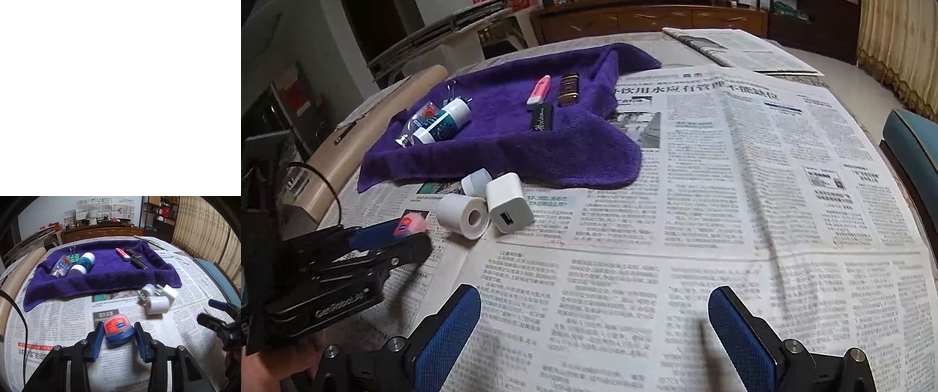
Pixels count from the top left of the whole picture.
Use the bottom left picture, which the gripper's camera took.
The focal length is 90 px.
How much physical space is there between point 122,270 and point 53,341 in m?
0.16

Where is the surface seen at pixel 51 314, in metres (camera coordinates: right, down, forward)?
(-0.121, 0.023, 0.134)

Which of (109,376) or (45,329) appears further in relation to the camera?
(45,329)

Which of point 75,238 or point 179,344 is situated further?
point 75,238

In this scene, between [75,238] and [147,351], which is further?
[75,238]

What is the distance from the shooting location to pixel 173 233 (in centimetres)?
178.0

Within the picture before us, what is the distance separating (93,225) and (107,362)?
81.90 inches

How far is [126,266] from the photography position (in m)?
0.22

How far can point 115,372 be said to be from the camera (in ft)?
0.30

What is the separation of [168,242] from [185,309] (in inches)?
113.39

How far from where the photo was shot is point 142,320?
13.7 centimetres

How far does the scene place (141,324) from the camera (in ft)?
0.44

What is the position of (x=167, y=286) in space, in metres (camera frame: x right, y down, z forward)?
(0.087, -0.025, 0.150)

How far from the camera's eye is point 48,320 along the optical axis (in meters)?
0.12

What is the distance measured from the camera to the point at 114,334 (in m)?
0.10

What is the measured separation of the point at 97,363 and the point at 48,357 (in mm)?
65

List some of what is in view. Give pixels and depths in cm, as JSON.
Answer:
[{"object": "white roll", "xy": [157, 305], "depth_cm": 12.4}, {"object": "white charger cube", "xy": [168, 292], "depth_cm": 14.2}, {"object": "tube", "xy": [61, 267], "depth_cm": 17.5}, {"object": "purple towel", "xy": [105, 277], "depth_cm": 14.8}, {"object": "brown case", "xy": [133, 253], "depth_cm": 25.4}, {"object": "balm stick", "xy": [83, 264], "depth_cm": 16.9}]

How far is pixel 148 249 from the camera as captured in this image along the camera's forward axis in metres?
0.24
